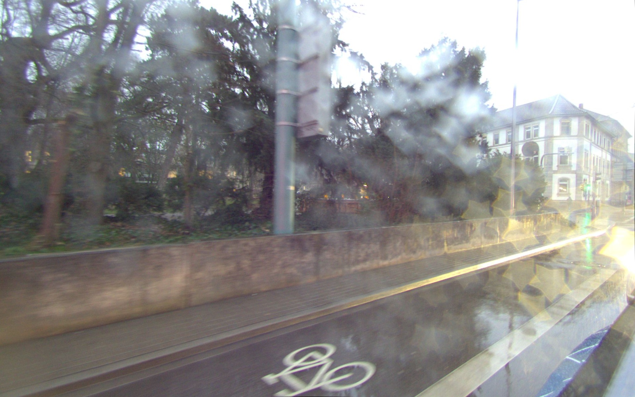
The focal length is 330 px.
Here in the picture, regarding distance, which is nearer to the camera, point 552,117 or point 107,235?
point 107,235

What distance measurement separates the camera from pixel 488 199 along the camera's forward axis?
15.2m

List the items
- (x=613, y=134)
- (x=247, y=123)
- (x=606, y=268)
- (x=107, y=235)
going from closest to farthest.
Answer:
1. (x=606, y=268)
2. (x=107, y=235)
3. (x=247, y=123)
4. (x=613, y=134)

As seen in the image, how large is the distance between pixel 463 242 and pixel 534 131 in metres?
47.5

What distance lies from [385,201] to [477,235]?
269 centimetres

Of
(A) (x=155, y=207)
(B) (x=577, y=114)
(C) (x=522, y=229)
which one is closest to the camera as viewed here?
(C) (x=522, y=229)

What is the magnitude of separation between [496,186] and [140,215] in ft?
50.9

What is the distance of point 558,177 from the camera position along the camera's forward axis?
43.8m

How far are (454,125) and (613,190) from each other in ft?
217

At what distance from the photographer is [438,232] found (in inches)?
310

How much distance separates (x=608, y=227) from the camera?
1807 cm

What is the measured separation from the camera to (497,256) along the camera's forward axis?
26.3ft

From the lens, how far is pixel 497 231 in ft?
33.2

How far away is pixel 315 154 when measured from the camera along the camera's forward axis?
40.9 ft

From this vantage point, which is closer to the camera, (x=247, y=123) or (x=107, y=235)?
(x=107, y=235)

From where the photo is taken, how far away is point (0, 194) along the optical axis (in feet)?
34.6

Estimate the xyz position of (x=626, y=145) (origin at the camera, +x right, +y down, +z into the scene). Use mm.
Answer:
(62565, -9497, 65504)

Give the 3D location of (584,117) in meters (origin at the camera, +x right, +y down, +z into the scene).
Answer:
(35.30, -9.62, 42.68)

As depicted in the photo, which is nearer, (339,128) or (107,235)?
(107,235)

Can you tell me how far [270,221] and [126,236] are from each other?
15.2 ft

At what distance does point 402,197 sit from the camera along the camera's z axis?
9.56m

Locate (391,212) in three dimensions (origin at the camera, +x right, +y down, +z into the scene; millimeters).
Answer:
(2089, 449, 8830)

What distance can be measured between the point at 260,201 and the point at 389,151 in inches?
213
